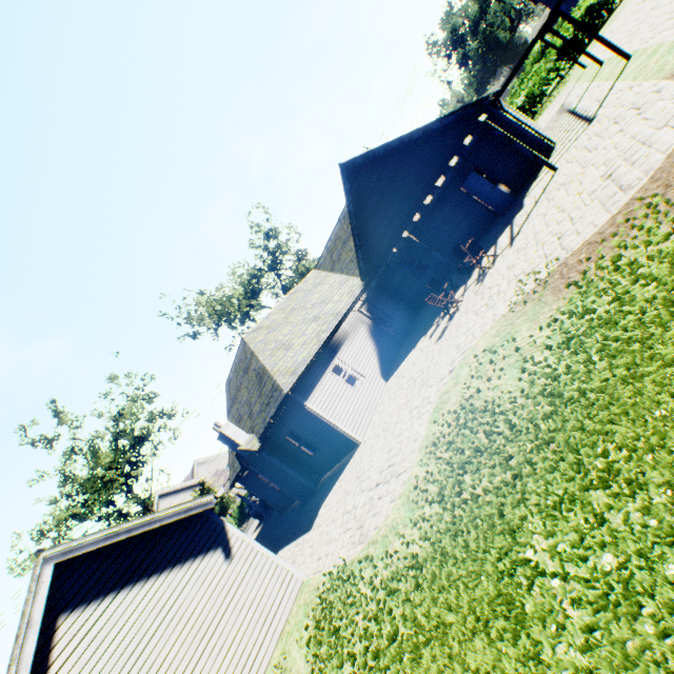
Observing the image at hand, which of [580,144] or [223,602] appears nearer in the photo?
[223,602]

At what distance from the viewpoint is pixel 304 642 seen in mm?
6918

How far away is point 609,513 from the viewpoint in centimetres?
308

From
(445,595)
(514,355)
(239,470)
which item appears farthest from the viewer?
(239,470)

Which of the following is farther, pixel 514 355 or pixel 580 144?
pixel 580 144

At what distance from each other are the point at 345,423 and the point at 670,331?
10.8 m

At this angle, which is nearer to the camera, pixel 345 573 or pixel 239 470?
pixel 345 573

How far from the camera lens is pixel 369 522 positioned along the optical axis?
306 inches

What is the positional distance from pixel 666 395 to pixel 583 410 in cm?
85

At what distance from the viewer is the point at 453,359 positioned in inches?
368

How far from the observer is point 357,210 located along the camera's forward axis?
60.0ft

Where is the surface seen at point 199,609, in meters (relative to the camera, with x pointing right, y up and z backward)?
(-3.32, -6.58, -8.15)

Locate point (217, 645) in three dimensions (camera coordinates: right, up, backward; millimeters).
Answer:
(-2800, -7216, -7895)

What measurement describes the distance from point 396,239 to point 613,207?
12.4m

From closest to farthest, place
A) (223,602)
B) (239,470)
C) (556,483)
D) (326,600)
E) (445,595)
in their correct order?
(556,483)
(445,595)
(326,600)
(223,602)
(239,470)

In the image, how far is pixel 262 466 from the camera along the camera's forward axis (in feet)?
52.9

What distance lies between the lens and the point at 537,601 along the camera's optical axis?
3162 millimetres

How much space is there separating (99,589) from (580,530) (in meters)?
9.73

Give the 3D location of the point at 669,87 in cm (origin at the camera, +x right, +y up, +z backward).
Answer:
(733, 549, -743)

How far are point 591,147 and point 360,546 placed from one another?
12.3m

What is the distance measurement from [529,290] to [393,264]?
39.7 feet

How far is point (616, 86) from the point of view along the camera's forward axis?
11148mm

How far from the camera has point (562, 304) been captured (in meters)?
5.97
